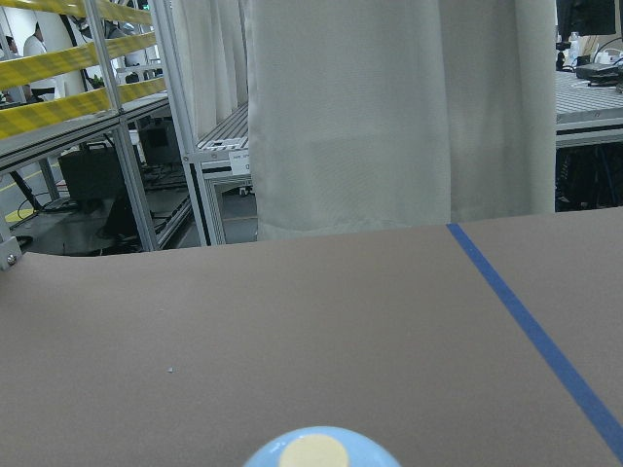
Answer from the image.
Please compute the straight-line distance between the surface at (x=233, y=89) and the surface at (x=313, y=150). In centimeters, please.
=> 75.4
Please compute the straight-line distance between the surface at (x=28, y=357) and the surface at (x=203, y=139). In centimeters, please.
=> 90.7
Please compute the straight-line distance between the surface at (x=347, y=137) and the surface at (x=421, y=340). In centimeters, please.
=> 73.6
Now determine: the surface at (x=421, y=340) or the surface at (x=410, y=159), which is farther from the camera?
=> surface at (x=410, y=159)
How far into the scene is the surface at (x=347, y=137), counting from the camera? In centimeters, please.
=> 93.7
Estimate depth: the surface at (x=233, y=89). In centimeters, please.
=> 156.3
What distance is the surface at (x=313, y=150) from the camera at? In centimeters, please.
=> 94.2
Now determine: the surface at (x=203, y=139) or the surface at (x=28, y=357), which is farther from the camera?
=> surface at (x=203, y=139)
